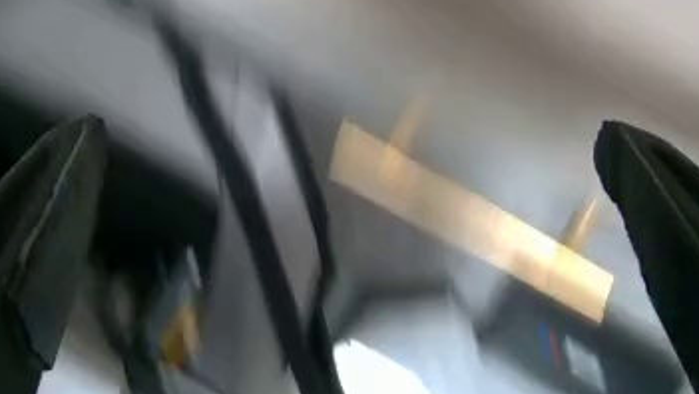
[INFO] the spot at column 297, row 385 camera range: 54 cm
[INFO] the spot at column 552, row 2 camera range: 43 cm
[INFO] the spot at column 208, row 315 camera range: 54 cm
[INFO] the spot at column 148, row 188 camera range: 53 cm
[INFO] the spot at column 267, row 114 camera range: 50 cm
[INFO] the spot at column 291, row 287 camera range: 53 cm
